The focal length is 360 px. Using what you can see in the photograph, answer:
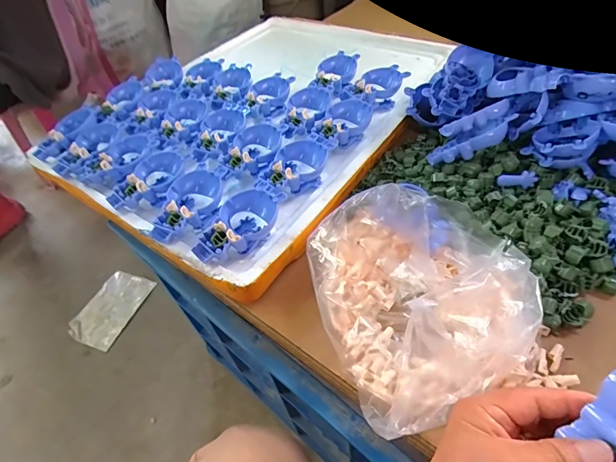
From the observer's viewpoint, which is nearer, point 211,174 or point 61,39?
point 211,174

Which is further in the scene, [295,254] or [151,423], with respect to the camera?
[151,423]

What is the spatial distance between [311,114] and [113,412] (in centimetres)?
70.4

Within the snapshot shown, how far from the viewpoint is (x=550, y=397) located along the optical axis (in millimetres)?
221

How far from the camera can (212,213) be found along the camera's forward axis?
1.323 ft

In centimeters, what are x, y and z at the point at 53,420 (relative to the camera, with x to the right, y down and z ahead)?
(-51.9, 38.8, 73.7)

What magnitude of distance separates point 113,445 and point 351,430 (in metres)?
0.60

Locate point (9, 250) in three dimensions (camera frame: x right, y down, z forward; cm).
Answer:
(-86.2, 5.7, 104.1)

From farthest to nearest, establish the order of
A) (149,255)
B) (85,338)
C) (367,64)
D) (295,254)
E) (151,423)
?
(85,338) → (151,423) → (367,64) → (149,255) → (295,254)

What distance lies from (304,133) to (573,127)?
0.32 meters

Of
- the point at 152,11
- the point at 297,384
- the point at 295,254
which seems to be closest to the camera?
the point at 297,384

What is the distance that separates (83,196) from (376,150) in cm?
36.4

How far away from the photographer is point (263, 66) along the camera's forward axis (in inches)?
24.31

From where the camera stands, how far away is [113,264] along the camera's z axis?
0.98 m

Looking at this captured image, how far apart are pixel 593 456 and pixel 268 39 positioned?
0.73m

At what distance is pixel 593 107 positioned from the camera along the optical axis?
41.2cm

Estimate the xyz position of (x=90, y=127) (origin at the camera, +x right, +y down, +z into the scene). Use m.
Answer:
(-0.307, -0.146, 0.510)

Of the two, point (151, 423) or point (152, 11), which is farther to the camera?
point (152, 11)

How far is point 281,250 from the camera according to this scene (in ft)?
1.16

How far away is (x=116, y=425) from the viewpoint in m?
0.71

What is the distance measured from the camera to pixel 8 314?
92.5cm

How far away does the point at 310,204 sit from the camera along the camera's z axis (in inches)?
15.90

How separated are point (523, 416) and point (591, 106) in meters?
0.37
